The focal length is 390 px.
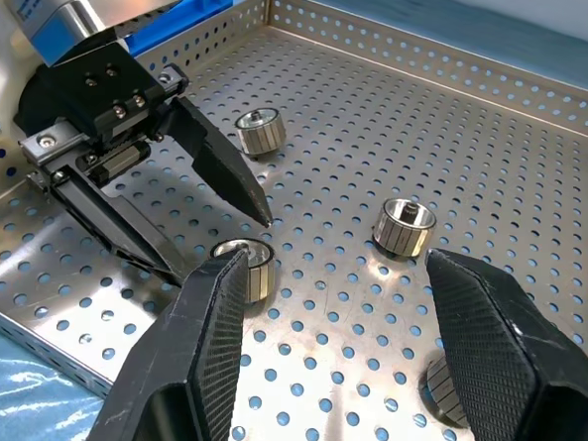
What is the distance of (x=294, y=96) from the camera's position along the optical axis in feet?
1.182

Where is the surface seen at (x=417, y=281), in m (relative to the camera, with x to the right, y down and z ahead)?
(0.076, 0.038, 0.241)

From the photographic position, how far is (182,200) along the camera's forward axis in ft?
0.855

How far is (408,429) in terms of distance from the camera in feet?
0.604

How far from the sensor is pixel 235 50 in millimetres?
407

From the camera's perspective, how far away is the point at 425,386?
0.199 meters

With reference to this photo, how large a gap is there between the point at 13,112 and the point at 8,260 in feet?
0.324

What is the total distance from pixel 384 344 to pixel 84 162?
17.3 centimetres

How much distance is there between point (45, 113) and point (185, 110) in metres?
0.060

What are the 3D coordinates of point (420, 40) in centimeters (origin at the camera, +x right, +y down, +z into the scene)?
(13.0, -18.4, 39.8)

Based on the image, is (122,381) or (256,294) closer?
(122,381)

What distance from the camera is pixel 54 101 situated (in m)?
0.151

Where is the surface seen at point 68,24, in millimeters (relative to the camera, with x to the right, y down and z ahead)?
(-66, -58, 113)

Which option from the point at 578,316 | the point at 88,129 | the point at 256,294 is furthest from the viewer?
the point at 578,316

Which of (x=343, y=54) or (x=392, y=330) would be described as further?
(x=343, y=54)

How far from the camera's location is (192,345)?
65mm

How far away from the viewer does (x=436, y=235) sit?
0.877 feet

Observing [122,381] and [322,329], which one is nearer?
[122,381]

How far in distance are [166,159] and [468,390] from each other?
10.03 inches

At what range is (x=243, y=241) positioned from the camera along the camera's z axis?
22.1 cm

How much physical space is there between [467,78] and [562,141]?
0.355ft

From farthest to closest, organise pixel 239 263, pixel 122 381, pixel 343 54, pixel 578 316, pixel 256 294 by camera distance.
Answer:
1. pixel 343 54
2. pixel 578 316
3. pixel 256 294
4. pixel 239 263
5. pixel 122 381

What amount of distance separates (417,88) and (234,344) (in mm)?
381
